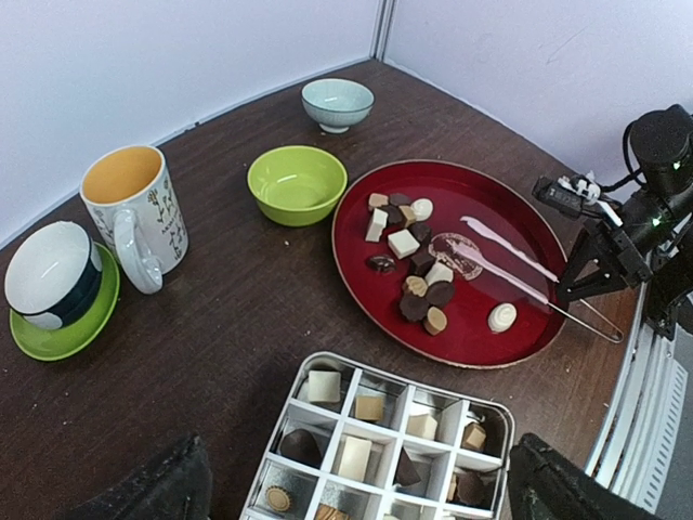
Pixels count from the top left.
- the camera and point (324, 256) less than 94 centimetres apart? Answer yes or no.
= Yes.
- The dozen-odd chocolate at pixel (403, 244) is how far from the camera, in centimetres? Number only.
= 40.4
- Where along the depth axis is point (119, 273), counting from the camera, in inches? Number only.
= 13.9
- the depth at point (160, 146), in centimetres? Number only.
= 48.5
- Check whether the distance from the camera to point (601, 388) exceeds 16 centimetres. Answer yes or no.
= Yes.
